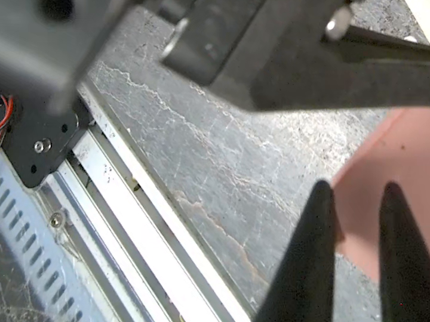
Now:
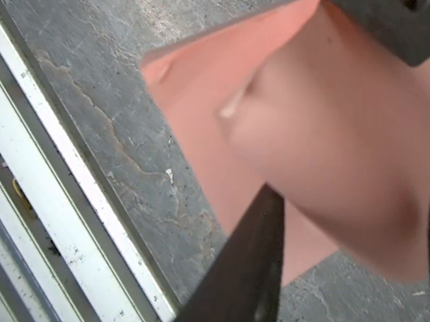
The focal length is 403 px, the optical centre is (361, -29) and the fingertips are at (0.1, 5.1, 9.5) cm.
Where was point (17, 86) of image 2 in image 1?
[167, 228]
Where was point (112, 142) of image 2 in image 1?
[248, 267]
